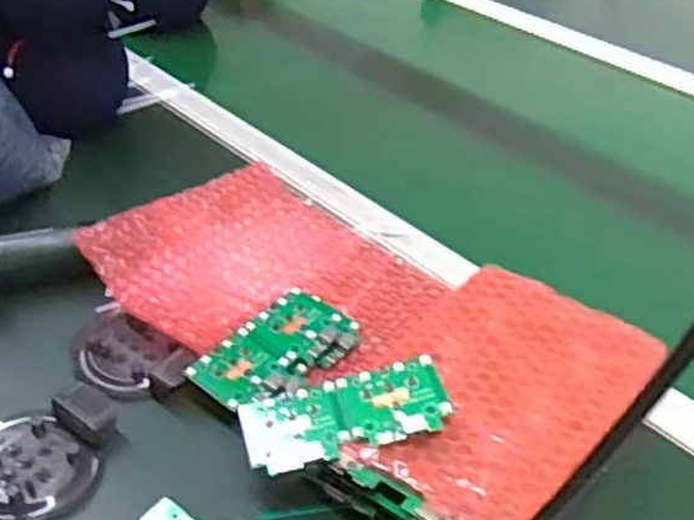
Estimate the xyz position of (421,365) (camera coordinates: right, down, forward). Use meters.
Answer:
(0.043, 0.063, 0.496)

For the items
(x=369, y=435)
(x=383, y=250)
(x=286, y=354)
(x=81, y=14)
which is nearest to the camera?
(x=369, y=435)

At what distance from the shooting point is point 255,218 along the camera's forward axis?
672 millimetres

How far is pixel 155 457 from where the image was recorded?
0.491m

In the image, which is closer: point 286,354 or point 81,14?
point 286,354

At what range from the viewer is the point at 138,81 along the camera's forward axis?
0.883 metres

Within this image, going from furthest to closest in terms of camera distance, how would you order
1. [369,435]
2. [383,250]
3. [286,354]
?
[383,250] > [286,354] > [369,435]

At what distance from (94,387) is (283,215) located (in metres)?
0.230

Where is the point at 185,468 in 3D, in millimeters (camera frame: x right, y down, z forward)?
(-98, 127, 487)

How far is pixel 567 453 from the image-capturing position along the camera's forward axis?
0.466 m

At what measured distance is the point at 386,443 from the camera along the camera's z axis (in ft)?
1.507

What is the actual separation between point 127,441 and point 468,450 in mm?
207

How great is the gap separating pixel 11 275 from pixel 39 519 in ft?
0.692

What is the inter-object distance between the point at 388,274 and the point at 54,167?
1.121ft

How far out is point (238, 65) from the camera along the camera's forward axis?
1.114m

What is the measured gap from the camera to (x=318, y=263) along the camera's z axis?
0.652m

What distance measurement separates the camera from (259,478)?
0.485 m

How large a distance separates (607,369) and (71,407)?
33.2 cm

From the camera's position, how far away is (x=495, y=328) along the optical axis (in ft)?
1.782

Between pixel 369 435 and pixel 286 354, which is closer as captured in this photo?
pixel 369 435

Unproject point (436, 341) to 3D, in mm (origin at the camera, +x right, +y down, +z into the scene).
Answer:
(55, 52, 530)

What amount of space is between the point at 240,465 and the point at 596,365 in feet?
0.735
